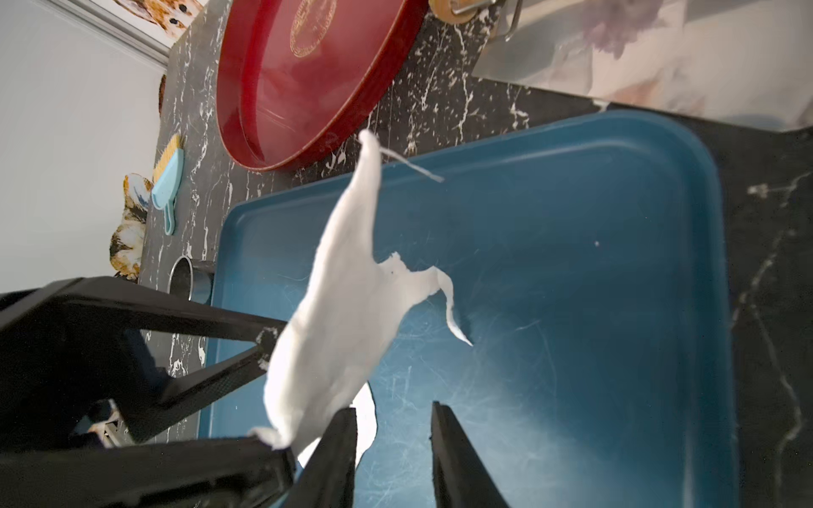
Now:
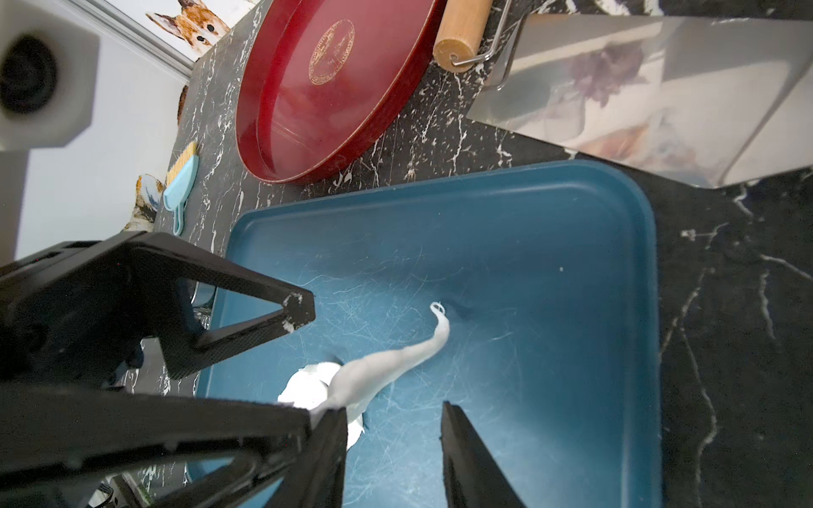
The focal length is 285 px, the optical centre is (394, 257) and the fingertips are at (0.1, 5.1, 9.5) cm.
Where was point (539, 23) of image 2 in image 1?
out of view
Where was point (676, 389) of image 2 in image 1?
[747, 377]
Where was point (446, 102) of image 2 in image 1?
[446, 60]
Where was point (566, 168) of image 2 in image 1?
[598, 122]
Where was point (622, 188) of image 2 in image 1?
[673, 140]
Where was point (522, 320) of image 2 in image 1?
[551, 305]
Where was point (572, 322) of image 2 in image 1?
[613, 305]
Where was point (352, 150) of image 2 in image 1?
[343, 126]
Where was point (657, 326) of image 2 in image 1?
[726, 304]
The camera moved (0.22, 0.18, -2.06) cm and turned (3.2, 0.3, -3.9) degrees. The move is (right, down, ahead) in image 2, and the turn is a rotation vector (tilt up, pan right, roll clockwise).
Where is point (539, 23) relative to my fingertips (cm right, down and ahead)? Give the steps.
Same point in image 1: out of view, so can't triangulate
Depth by eye ≈ 18.2 cm
Right of the camera ≈ 9.3 cm
Down from the camera ≈ -14.0 cm
Offset = (right, down, depth) - fingertips = (9.3, -14.0, 18.2) - (0.1, 5.1, 9.5) = (9.2, -19.1, 8.7) cm
Would the fingertips close on that exact spot? no
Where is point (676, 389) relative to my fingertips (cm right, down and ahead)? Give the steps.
Same point in image 1: (747, 377)
Lens distortion: small
With the camera's turn undone = (747, 377) rotated by (-3.2, -0.3, 3.9) degrees = (743, 420)
Disparity in x = 743 - 676 = 67 px
Pixels from centre = 743 - 394 = 349 px
Depth = (focal length × move right - pixels from centre × move ahead) / disparity = (285 × 0.22 - 349 × (-2.06)) / 67 = (62.7 - (-718.94)) / 67 = 781.64 / 67 = 11.7 cm
Right of the camera ≈ 11.7 cm
Down from the camera ≈ 5.1 cm
Offset = (right, down, depth) - fingertips = (11.7, 5.1, 11.7) - (0.1, 5.1, 9.5) = (11.6, 0.0, 2.2) cm
Would the fingertips close on that exact spot? no
